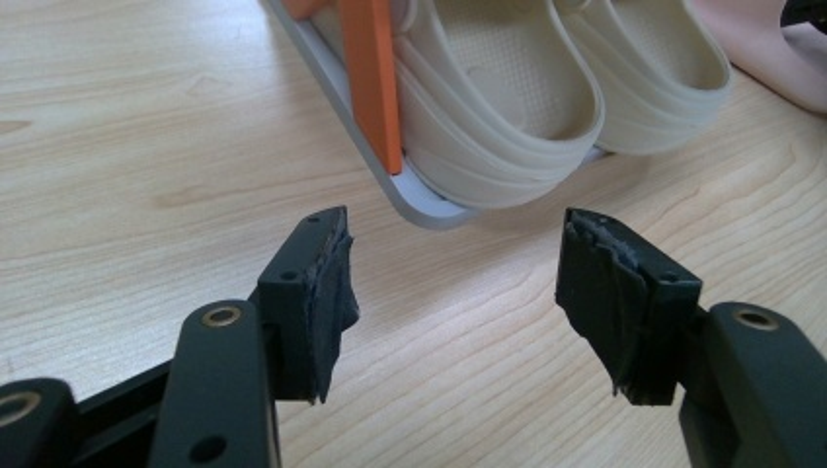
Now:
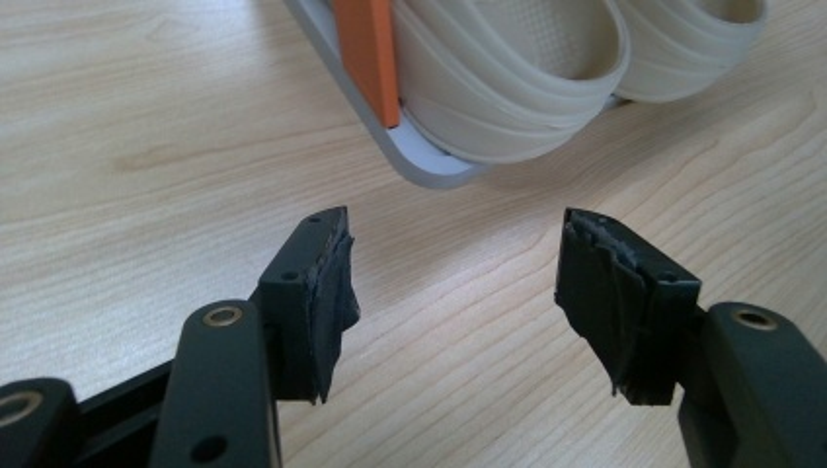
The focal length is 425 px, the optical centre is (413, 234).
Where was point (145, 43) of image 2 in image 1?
[185, 97]
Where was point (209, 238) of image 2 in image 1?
[231, 268]
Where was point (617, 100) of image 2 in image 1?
[600, 152]
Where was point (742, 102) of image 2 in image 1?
[723, 154]
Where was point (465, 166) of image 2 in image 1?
[459, 210]
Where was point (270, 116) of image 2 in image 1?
[288, 161]
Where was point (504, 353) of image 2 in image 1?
[490, 381]
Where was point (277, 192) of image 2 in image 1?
[292, 228]
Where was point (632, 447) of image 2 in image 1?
out of view
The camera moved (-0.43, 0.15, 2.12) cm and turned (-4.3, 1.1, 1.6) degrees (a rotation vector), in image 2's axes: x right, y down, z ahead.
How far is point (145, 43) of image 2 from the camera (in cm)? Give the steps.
Same point in image 1: (185, 97)
Lens distortion: small
With the camera's turn undone = (185, 97) rotated by (4.3, -1.1, -1.6) degrees = (164, 66)
Shift in y = 66 - 43 = 23 px
Pixels from centre = 66 - 234 = -168 px
Depth = (focal length * move down - pixels from centre * move ahead) / shift = (425 * 0.15 - (-168) * 2.12) / 23 = (63.75 - (-356.16)) / 23 = 419.91 / 23 = 18.3 cm
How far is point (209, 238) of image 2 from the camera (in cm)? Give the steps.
Same point in image 1: (231, 268)
Lens distortion: small
With the camera's turn undone = (231, 268) rotated by (4.3, -1.1, -1.6) degrees = (223, 241)
Shift in x = 223 - 209 = 14 px
Pixels from centre = 223 - 413 = -190 px
Depth = (focal length * move right - pixels from centre * move ahead) / shift = (425 * (-0.43) - (-190) * 2.12) / 14 = (-182.75 - (-402.8)) / 14 = 220.05 / 14 = 15.7 cm
